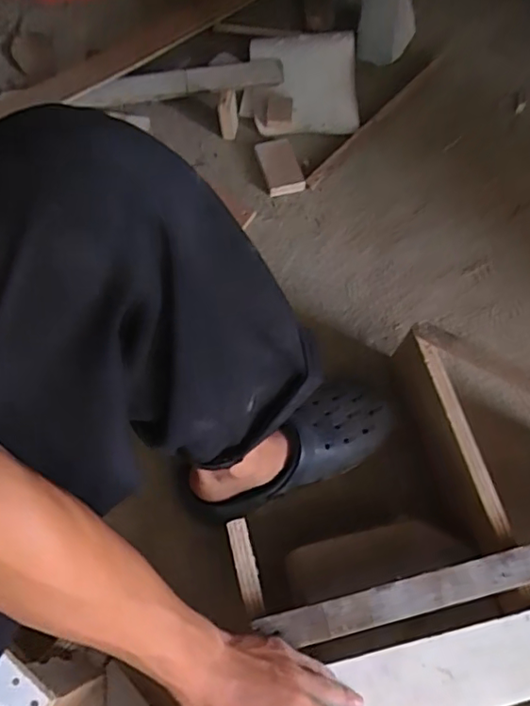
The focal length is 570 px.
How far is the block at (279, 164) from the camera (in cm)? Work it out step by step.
Opposite edges: (271, 139), (290, 194)
True span ≈ 9.2 cm
Apparent span = √((290 − 271)² + (194 − 139)²) = 58 px
Depth = focal length × true span / apparent span = 570 × 9.2 / 58 = 90.4 cm
